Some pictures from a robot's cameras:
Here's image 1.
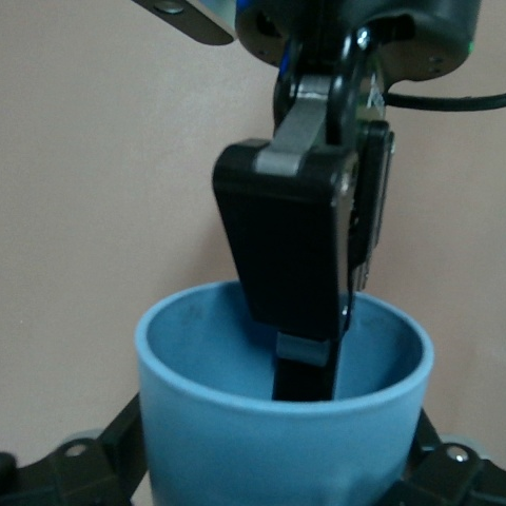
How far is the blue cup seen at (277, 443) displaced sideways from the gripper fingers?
right by 5 mm
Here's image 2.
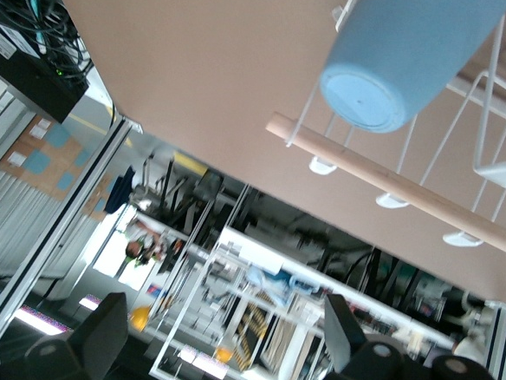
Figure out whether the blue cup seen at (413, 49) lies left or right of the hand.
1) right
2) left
1
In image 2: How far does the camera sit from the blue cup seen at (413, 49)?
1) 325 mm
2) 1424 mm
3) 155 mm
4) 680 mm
3
